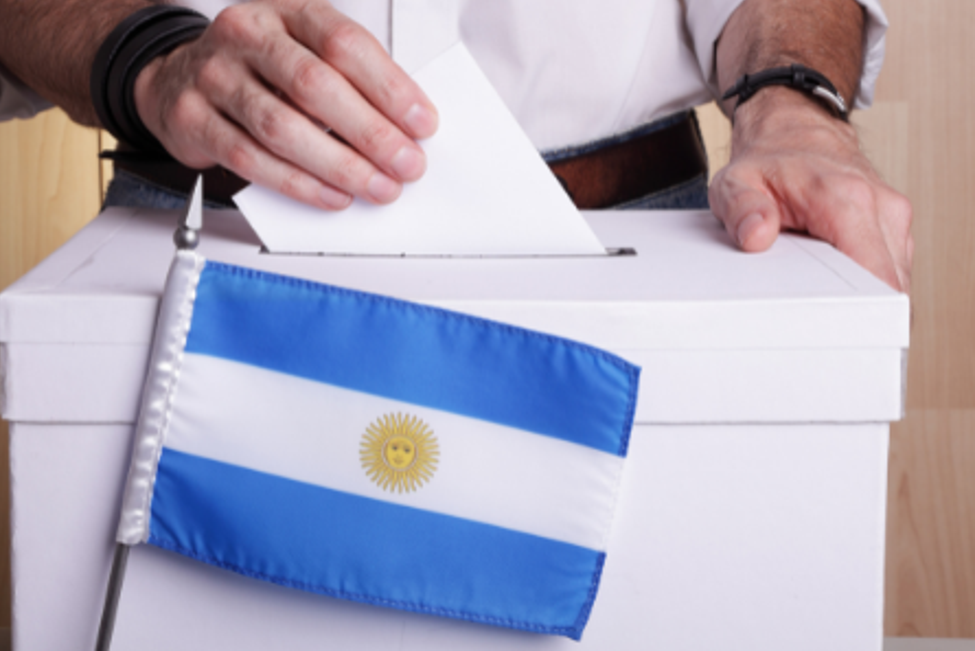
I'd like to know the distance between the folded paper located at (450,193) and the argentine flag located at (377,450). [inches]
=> In the real scene, the folded paper located at (450,193) and the argentine flag located at (377,450) are separated by 5.9 inches, point to point.
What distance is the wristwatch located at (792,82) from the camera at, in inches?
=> The z-distance from the camera to the wristwatch located at (792,82) is 37.0 inches.
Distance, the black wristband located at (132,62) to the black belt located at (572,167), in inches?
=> Going straight from the black wristband located at (132,62) to the black belt located at (572,167) covers 12.1 inches.
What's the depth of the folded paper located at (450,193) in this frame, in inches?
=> The folded paper located at (450,193) appears at a camera distance of 30.4 inches.
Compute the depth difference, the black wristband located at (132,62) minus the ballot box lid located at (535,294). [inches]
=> The additional distance from the camera to the black wristband located at (132,62), beyond the ballot box lid located at (535,294), is 6.0 inches.
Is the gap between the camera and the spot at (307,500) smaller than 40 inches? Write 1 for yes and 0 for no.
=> 1
